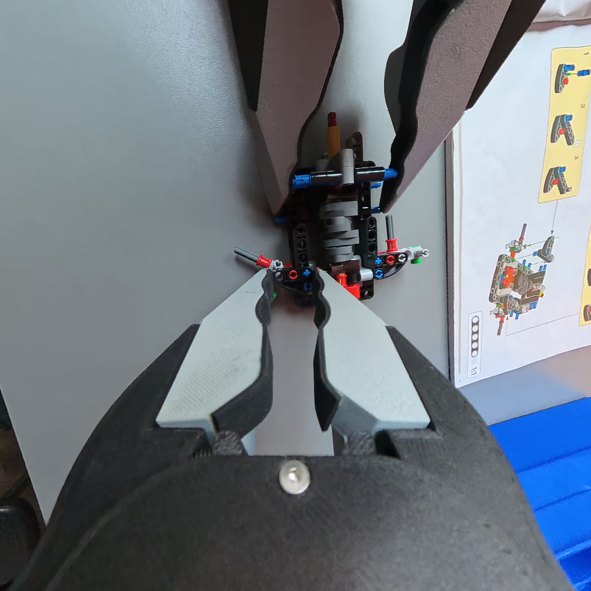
From the lens, the spot at column 343, row 516 is about 0.044 m away.
The real-world distance between the curved black beam @ column 296, row 276 and the spot at column 579, row 532 is approximately 0.237 m.
The curved black beam @ column 296, row 276 appears at a camera distance of 0.152 m.
The camera's distance to the spot at column 270, row 170 comes out to 0.130 m.
The spot at column 579, row 532 lies at roughly 0.160 m from the camera.
